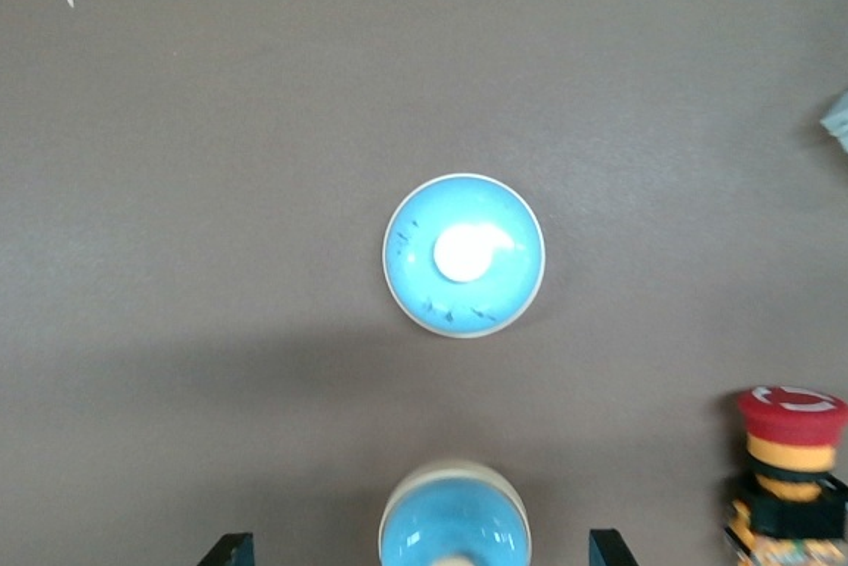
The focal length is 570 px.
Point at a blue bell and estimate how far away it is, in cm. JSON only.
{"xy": [457, 546], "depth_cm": 19.8}
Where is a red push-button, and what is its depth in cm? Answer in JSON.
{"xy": [791, 487], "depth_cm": 20.7}
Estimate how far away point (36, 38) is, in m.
0.22
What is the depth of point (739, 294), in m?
0.23
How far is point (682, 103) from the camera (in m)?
0.22
